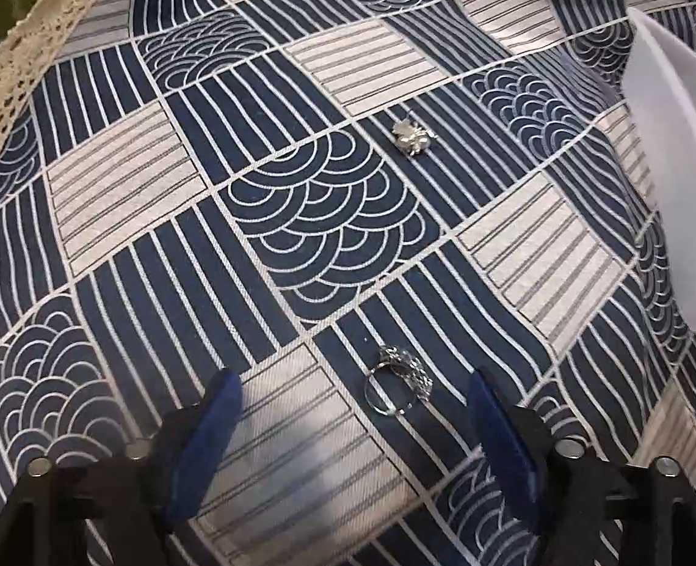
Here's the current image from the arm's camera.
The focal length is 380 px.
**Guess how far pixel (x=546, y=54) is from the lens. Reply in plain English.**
From where the picture was taken, pixel (x=546, y=54) is about 0.224 m away.

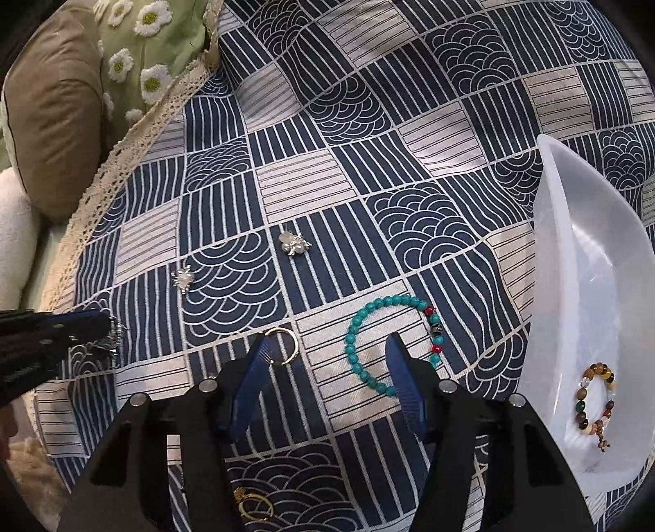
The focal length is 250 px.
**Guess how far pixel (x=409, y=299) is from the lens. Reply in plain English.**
From where the picture was taken, pixel (x=409, y=299) is about 0.149 m away.

